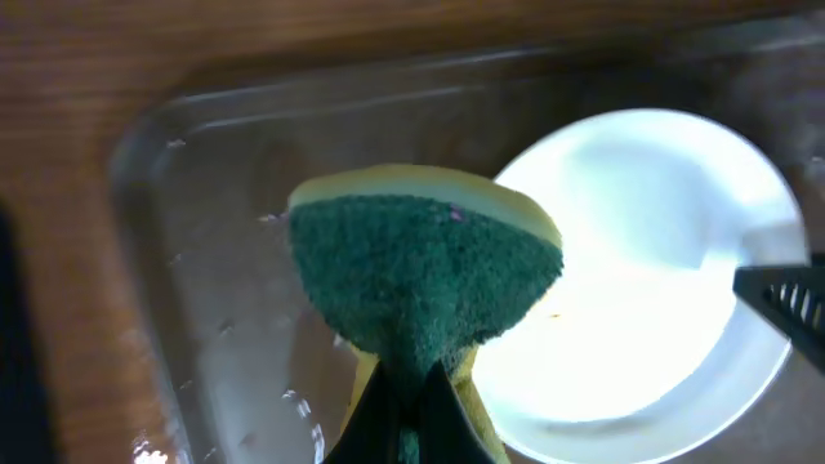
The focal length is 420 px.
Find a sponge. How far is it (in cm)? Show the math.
Position in the image: (428, 246)
Edges: (292, 251), (514, 324)
Size in pixels = √((514 − 292)² + (324 − 251)²) = 234 px
Real size ≈ 4.8 cm
Distance = focal length × real size ÷ size in pixels = 420 × 4.8 ÷ 234 = 8.6 cm
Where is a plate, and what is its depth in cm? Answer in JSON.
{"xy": [640, 358], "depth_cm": 23.6}
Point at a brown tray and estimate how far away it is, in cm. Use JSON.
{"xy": [219, 152], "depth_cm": 20.2}
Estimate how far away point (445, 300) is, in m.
0.081
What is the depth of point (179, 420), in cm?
21.7
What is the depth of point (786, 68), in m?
0.214
